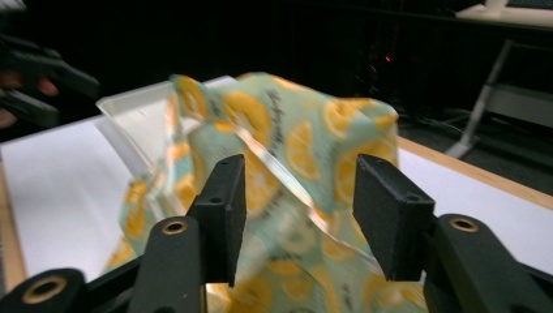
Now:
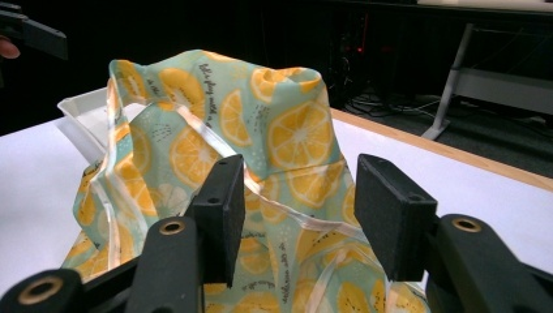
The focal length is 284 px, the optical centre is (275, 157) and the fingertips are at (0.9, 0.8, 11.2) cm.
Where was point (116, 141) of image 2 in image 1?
[176, 160]
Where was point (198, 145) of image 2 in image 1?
[254, 169]
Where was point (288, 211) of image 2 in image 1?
[358, 254]
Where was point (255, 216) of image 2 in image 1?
[313, 249]
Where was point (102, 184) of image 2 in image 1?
[160, 203]
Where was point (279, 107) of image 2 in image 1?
[351, 143]
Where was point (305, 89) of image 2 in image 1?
[380, 126]
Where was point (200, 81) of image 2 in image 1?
[267, 108]
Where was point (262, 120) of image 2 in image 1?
[334, 156]
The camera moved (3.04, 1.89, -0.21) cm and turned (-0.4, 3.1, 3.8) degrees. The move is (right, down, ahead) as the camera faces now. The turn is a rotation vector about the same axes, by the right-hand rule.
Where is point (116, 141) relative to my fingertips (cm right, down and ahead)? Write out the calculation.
In image 1: (176, 160)
Lens distortion: small
With the camera's turn undone = (176, 160) rotated by (0.4, -3.1, -3.8) degrees = (159, 165)
Parallax in x = 159 - 116 = 43 px
Pixels from centre = 159 - 275 = -116 px
Depth = (focal length · move right - pixels from centre · move ahead) / parallax = (284 · 3.04 - (-116) · (-0.21)) / 43 = (863.36 - 24.36) / 43 = 839 / 43 = 19.5 cm
Right of the camera = (x - centre x) · depth / focal length = (116 - 275) · 19.5 / 284 = -10.9 cm
Down from the camera = (y - centre y) · depth / focal length = (141 - 157) · 19.5 / 284 = -1.1 cm
From the fingertips = (right, down, depth) - fingertips = (-10.9, -1.1, 19.5) - (0.9, 0.8, 11.2) = (-11.8, -1.9, 8.3) cm
Would the fingertips close on that exact spot? no
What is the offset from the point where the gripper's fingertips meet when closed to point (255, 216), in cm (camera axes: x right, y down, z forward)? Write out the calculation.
In image 1: (313, 249)
Lens distortion: small
With the camera's turn undone = (313, 249) rotated by (0.4, -3.1, -3.8) degrees = (303, 244)
Parallax in x = 303 - 255 = 48 px
Pixels from centre = 303 - 275 = 28 px
Depth = (focal length · move right - pixels from centre · move ahead) / parallax = (284 · 3.04 - 28 · (-0.21)) / 48 = (863.36 - (-5.88)) / 48 = 869.24 / 48 = 18.1 cm
Right of the camera = (x - centre x) · depth / focal length = (255 - 275) · 18.1 / 284 = -1.3 cm
Down from the camera = (y - centre y) · depth / focal length = (216 - 157) · 18.1 / 284 = 3.8 cm
From the fingertips = (right, down, depth) - fingertips = (-1.3, 3.8, 18.1) - (0.9, 0.8, 11.2) = (-2.2, 3.0, 6.9) cm
Would the fingertips close on that exact spot? no
